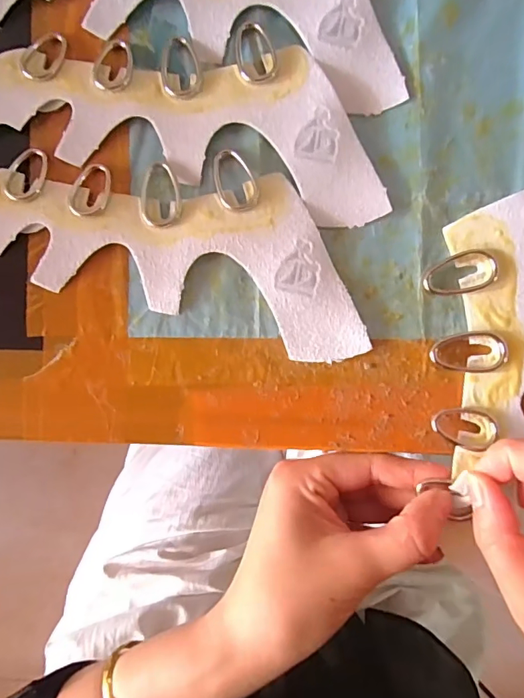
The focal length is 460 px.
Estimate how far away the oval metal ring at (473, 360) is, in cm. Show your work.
Edges: (429, 352), (508, 352)
Actual size ≈ 3.7 cm
Size in pixels = 508 - 429 = 79 px
Distance from the camera = focal length × actual size / size in pixels = 460 × 3.7 / 79 = 21.5 cm
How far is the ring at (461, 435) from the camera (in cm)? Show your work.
Edges: (433, 416), (498, 437)
Actual size ≈ 3.2 cm
Size in pixels = √((498 - 433)² + (437 - 416)²) = 68 px
Distance from the camera = focal length × actual size / size in pixels = 460 × 3.2 / 68 = 21.6 cm
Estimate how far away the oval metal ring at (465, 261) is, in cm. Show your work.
Edges: (421, 282), (497, 263)
Actual size ≈ 3.7 cm
Size in pixels = √((497 - 421)² + (282 - 263)²) = 78 px
Distance from the camera = focal length × actual size / size in pixels = 460 × 3.7 / 78 = 21.8 cm
